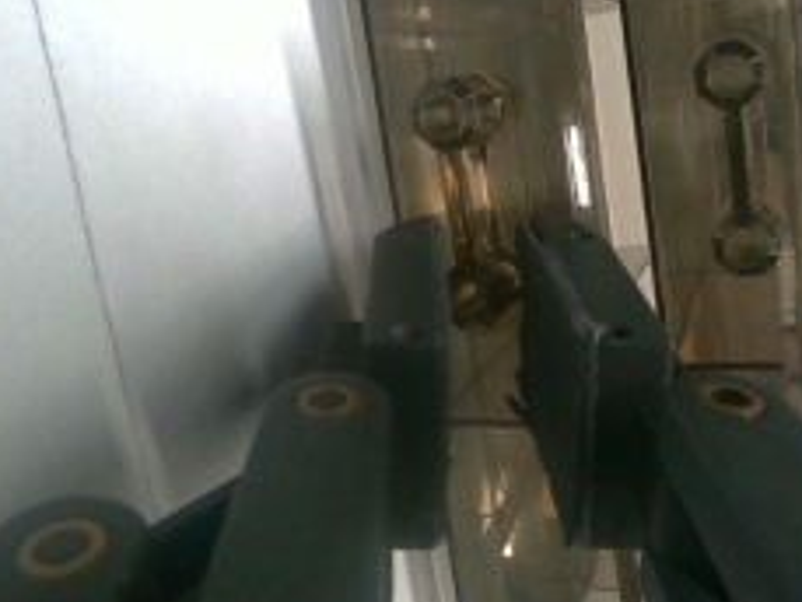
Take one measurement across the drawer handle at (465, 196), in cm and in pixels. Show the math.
Actual size ≈ 3.1 cm
Opposite edges: (455, 79), (478, 326)
Size in pixels = sqrt((478 - 455)^2 + (326 - 79)^2) = 248 px
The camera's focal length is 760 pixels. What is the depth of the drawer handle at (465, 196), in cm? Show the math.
Depth = focal length * actual size / size in pixels = 760 * 3.1 / 248 = 9.5 cm
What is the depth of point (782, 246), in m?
0.098
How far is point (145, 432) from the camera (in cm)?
7.7
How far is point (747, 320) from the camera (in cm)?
10.2
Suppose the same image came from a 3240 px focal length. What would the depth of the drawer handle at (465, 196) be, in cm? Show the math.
Depth = focal length * actual size / size in pixels = 3240 * 3.1 / 248 = 40.5 cm
